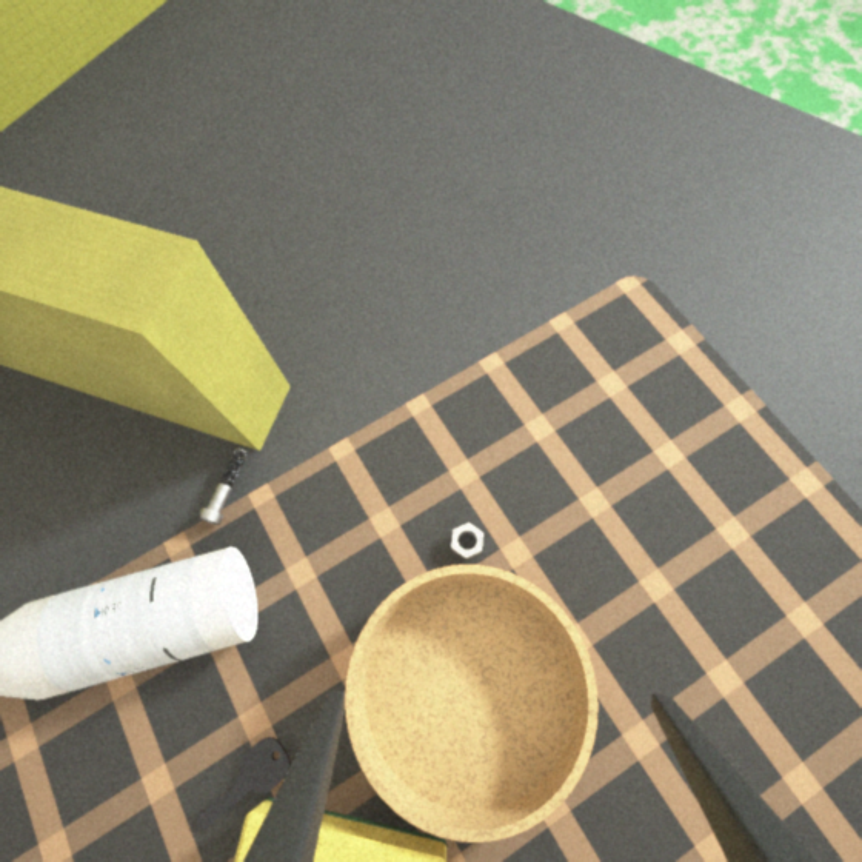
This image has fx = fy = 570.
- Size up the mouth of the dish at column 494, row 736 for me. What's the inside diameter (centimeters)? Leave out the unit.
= 10.3
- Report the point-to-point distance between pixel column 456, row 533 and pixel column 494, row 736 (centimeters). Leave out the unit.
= 9.8
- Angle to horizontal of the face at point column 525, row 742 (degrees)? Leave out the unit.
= 0
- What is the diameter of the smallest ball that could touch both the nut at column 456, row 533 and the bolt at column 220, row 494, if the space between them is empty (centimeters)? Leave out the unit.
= 12.6
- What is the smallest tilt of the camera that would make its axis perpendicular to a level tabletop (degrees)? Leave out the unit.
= 21
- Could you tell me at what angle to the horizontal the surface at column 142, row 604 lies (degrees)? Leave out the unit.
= 8
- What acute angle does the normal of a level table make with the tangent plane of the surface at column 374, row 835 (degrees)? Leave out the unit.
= 1
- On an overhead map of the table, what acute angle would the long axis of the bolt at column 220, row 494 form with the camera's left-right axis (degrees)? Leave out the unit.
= 71
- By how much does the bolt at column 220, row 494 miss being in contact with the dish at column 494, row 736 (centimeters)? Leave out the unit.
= 10.4
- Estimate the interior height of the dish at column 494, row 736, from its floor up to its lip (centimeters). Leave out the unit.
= 2.8
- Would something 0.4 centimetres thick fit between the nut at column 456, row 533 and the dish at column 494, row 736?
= Yes.
